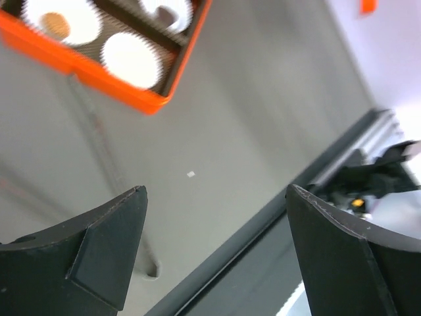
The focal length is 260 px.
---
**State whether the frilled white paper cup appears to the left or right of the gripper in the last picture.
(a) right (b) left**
b

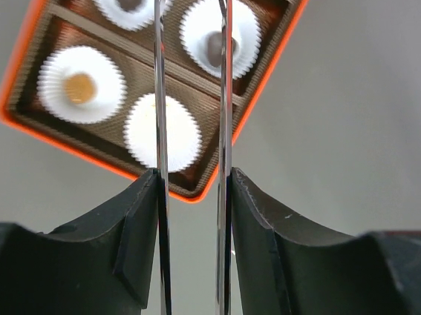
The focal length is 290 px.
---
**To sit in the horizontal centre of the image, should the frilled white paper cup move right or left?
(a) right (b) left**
a

